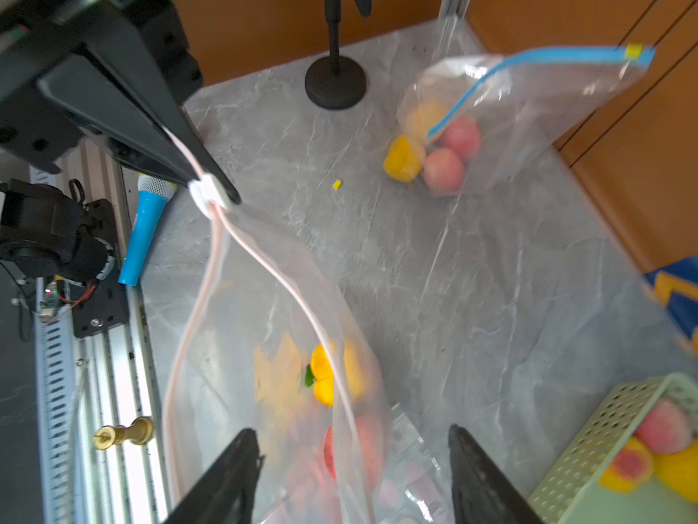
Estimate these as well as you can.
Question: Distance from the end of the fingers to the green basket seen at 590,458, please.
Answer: Roughly 39.2 centimetres

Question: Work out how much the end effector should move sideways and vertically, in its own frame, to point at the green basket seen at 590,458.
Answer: Right by 26.3 centimetres, then down by 24.2 centimetres

